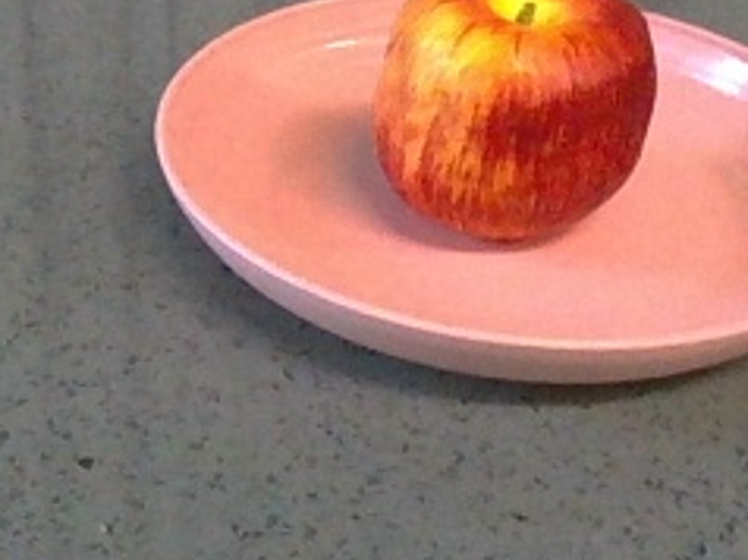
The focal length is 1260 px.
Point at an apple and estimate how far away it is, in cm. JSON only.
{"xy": [517, 64], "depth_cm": 29.3}
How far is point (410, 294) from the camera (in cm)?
31.2
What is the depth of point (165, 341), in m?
0.30
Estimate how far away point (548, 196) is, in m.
0.30
